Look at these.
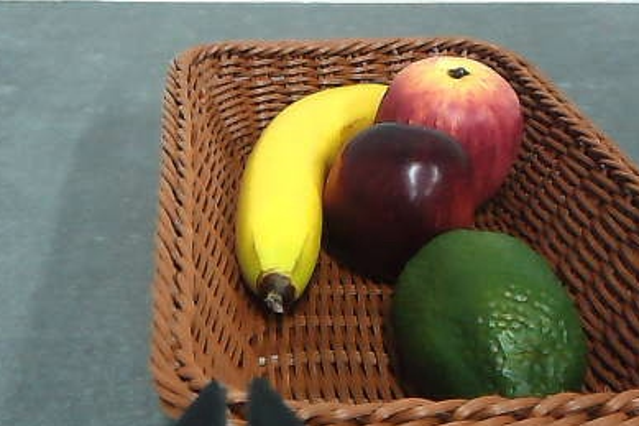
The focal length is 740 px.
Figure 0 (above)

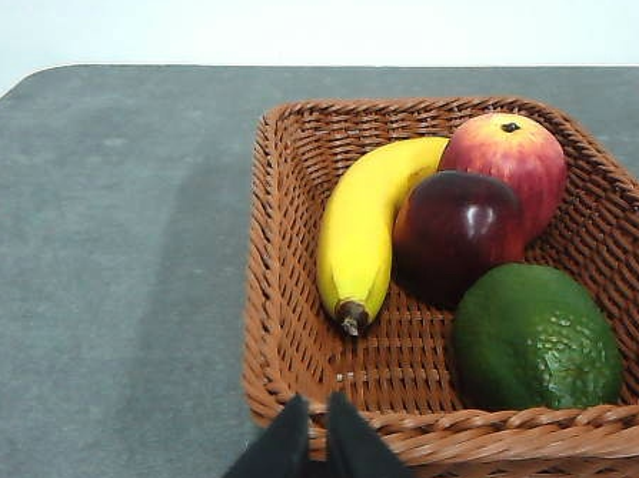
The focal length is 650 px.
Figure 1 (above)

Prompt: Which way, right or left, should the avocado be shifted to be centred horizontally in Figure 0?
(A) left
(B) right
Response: A

